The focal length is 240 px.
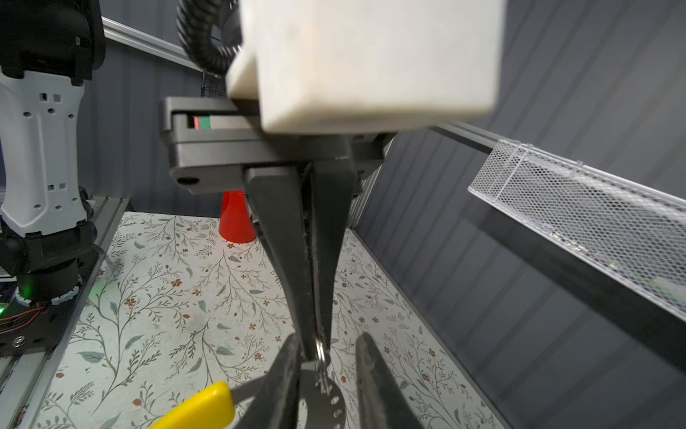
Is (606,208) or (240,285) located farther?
(240,285)

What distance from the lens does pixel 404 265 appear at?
78.0 centimetres

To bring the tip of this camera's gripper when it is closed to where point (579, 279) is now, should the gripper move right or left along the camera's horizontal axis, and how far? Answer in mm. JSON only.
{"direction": "right", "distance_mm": 454}

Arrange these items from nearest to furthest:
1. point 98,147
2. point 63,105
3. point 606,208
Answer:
point 63,105 < point 606,208 < point 98,147

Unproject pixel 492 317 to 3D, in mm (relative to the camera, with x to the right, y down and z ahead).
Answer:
(373, 233, 552)

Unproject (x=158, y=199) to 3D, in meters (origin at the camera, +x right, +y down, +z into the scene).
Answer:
(-0.492, -0.026, 0.690)

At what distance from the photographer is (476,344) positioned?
1.886 feet

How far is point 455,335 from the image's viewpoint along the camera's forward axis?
2.034 feet

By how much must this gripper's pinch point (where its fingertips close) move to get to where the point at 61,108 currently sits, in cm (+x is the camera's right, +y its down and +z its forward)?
(-30.6, -15.8, 18.0)

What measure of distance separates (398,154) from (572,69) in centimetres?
45.0

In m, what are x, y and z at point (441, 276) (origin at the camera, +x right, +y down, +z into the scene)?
(0.308, 0.176, 0.665)

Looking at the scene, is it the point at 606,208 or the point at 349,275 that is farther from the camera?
the point at 349,275

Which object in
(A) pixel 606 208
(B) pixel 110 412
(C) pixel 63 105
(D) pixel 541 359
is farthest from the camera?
(D) pixel 541 359

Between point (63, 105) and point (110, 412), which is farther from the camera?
point (110, 412)

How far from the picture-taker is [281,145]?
9.6 cm

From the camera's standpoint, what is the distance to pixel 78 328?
1.206ft

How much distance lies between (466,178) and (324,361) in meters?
0.652

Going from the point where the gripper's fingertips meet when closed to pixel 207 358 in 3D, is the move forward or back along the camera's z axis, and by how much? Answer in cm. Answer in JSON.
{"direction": "forward", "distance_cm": 30.2}

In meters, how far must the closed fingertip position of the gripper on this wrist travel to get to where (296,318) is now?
0.017

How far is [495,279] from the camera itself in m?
0.553

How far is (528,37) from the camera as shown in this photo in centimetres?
54.0

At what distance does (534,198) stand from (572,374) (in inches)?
12.13

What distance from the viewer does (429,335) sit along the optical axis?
62.1 cm

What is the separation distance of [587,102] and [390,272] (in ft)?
2.005

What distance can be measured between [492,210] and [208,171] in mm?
644

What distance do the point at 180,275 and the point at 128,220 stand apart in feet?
0.718

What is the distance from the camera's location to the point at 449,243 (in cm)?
65.5
